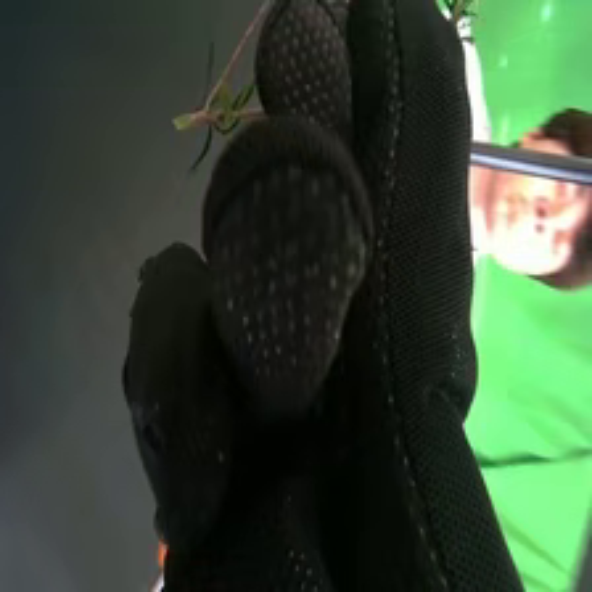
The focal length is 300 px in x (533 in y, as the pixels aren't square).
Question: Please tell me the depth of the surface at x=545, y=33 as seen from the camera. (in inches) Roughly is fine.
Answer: 38 inches

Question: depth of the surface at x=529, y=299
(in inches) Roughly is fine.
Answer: 40 inches

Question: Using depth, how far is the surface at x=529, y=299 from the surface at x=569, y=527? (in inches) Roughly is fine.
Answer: 18 inches

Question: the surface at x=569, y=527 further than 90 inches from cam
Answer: no

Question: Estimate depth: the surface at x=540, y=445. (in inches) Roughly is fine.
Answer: 40 inches

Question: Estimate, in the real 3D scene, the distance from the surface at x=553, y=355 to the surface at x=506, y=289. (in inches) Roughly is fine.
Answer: 7 inches

